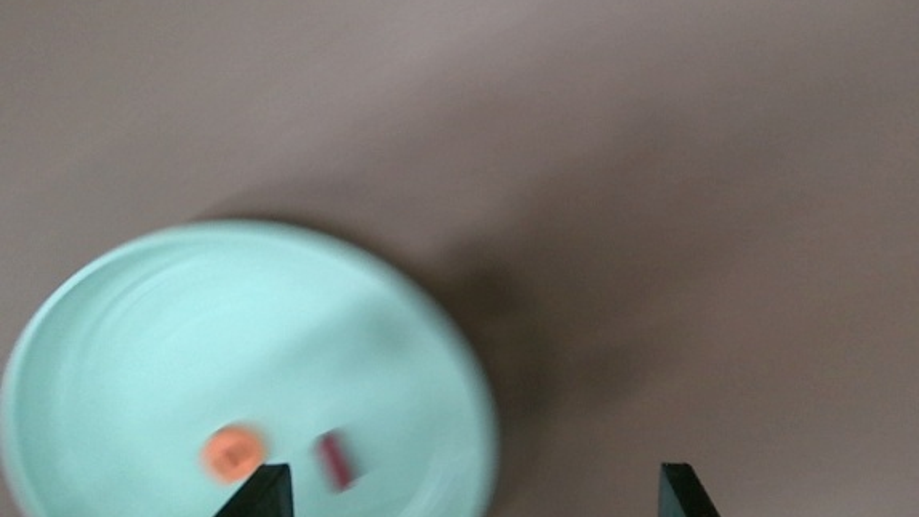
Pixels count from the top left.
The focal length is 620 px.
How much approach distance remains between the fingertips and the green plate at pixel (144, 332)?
Roughly 9.8 centimetres.
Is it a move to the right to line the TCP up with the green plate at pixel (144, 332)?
nope
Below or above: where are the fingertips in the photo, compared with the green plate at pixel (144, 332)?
Below.
